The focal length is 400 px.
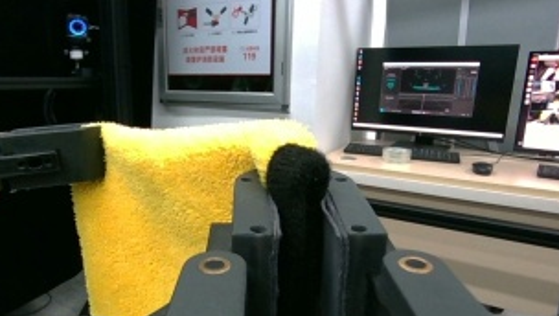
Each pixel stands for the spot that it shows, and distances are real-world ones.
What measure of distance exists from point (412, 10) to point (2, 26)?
5.354 ft

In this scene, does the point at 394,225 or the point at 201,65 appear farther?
the point at 201,65

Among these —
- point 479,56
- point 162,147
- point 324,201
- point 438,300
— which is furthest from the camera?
point 479,56

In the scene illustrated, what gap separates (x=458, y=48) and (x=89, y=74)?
4.650 ft

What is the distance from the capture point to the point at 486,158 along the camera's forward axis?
1573mm

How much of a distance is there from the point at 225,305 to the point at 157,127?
1858 millimetres

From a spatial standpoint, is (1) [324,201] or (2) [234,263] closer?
(2) [234,263]

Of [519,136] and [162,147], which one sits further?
[519,136]

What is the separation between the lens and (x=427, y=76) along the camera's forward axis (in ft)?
5.475

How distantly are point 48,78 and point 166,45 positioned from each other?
524 millimetres

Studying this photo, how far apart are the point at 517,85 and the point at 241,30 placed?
3.458 ft

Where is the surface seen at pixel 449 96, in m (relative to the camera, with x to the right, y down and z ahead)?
(0.670, -0.242, 1.636)

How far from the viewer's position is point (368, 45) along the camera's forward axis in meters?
1.961

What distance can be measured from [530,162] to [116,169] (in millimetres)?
1676

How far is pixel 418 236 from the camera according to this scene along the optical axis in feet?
4.586

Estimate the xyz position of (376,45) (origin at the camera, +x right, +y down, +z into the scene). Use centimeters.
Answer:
(45.9, -54.1, 197.5)

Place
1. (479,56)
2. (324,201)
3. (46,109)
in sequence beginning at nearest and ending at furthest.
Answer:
1. (324,201)
2. (46,109)
3. (479,56)

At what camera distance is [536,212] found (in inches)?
46.77

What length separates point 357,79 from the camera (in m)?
1.810

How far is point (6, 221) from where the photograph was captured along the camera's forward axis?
145.2cm

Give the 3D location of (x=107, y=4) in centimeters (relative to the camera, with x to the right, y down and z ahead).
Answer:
(-61.8, -55.0, 141.4)

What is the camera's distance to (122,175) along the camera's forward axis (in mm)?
171

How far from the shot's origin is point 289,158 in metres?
0.095
